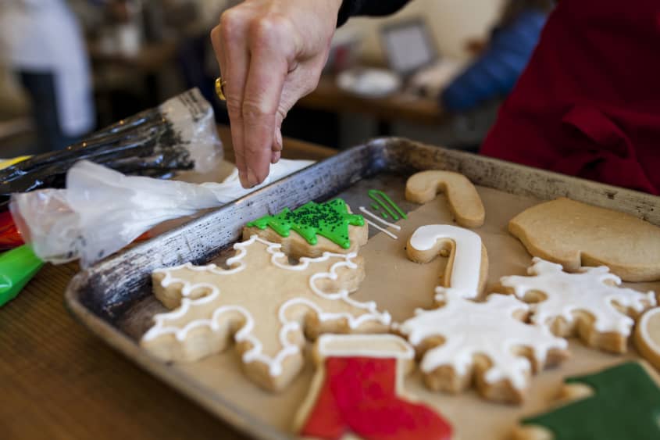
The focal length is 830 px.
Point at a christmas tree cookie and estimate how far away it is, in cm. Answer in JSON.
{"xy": [312, 230], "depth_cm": 55.6}
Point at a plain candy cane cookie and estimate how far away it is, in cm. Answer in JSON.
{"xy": [454, 192], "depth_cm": 61.3}
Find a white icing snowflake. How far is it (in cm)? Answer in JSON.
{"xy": [482, 338], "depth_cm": 45.2}
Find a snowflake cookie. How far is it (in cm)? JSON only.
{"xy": [260, 308], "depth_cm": 48.2}
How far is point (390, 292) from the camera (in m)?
0.52
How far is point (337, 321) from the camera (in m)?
0.47
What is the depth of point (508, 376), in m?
0.43
